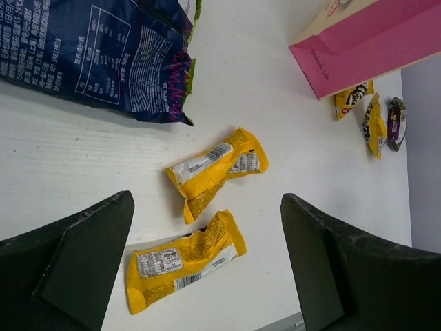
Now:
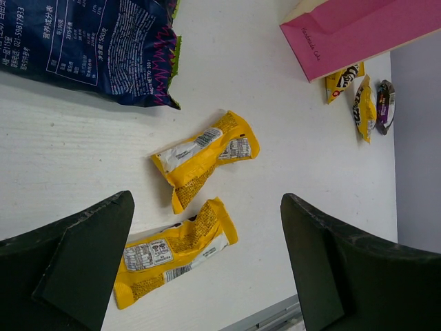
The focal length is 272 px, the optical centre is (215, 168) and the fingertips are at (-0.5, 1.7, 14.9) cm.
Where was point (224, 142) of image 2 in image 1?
[235, 157]
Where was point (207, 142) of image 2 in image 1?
[218, 156]
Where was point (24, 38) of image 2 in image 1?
[59, 64]
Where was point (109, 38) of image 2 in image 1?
[130, 62]
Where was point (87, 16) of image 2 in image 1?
[113, 44]
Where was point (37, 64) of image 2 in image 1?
[68, 86]
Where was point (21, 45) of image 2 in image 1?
[55, 70]
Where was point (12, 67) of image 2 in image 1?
[46, 88]
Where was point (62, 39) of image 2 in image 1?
[90, 64]
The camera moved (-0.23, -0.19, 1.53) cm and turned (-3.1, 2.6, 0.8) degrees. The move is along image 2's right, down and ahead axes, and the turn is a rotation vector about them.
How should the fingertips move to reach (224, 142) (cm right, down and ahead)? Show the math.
In image 1: (235, 157)
Lens distortion: small
Corrected for the turn = (235, 157) rotated by (3.1, -2.6, -0.8) degrees = (222, 142)
Disparity in x = 222 - 224 = -2 px, too small to triangulate
Depth ≈ 28.8 cm
Right of the camera = (x - centre x) * depth / focal length = (224 - 215) * 28.8 / 272 = 1.0 cm
Down from the camera = (y - centre y) * depth / focal length = (142 - 168) * 28.8 / 272 = -2.8 cm
Offset = (right, down, depth) - fingertips = (1.0, -2.8, 28.8) - (-0.5, 1.7, 14.9) = (1.5, -4.5, 13.9) cm
If I closed now, would that point be between the fingertips? no
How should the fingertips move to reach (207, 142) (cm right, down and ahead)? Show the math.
In image 1: (218, 156)
Lens distortion: small
Corrected for the turn = (218, 156) rotated by (3.1, -2.6, -0.8) degrees = (205, 141)
Disparity in x = 205 - 207 = -2 px, too small to triangulate
Depth ≈ 28.3 cm
Right of the camera = (x - centre x) * depth / focal length = (207 - 215) * 28.3 / 272 = -0.8 cm
Down from the camera = (y - centre y) * depth / focal length = (142 - 168) * 28.3 / 272 = -2.7 cm
Offset = (right, down, depth) - fingertips = (-0.8, -2.7, 28.3) - (-0.5, 1.7, 14.9) = (-0.3, -4.4, 13.4) cm
If I closed now, would that point be between the fingertips? no
